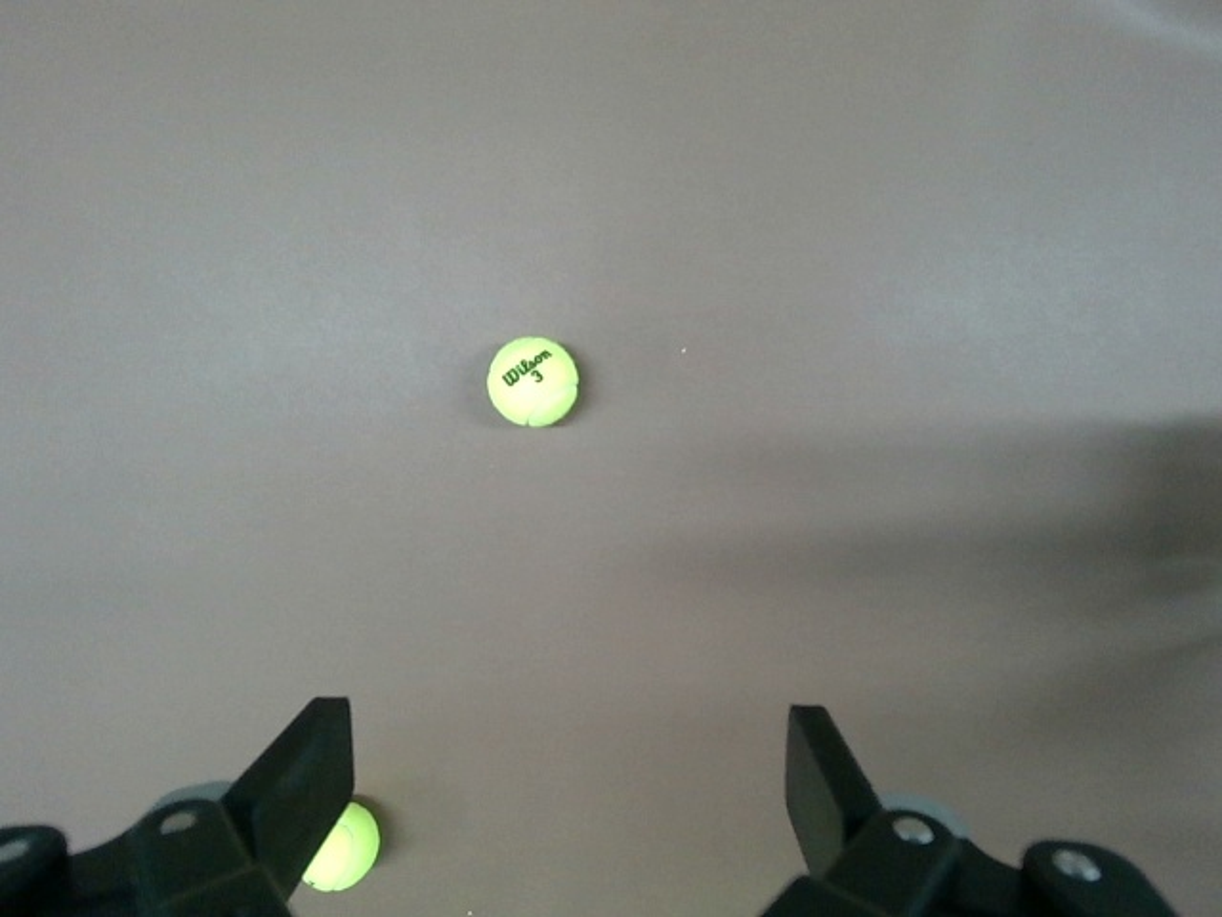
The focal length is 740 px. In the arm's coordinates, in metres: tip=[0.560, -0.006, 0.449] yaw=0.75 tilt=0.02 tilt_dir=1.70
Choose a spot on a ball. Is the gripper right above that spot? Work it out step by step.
Ball: pixel (531, 373)
Where the gripper would land: (600, 500)
Gap right in the image: about -0.048 m
Gap up in the image: about 0.103 m
Image right, in the arm's axes = (cos(yaw), sin(yaw)) = (cos(0.75), sin(0.75)) = (0.732, 0.682)
Image up, in the arm's axes = (-sin(yaw), cos(yaw)) = (-0.682, 0.732)
Move = gap right * image right + gap up * image up = -0.048 * (0.732, 0.682) + 0.103 * (-0.682, 0.732) = (-0.105, 0.043) m
Goal = tip + move = (0.560, -0.006) + (-0.105, 0.043) = (0.455, 0.037) m
Distance to move = sqrt((-0.105)^2 + 0.043^2) = 0.113 m
Lined up (within 0.02 m)? 0.113 >= 0.02, so no
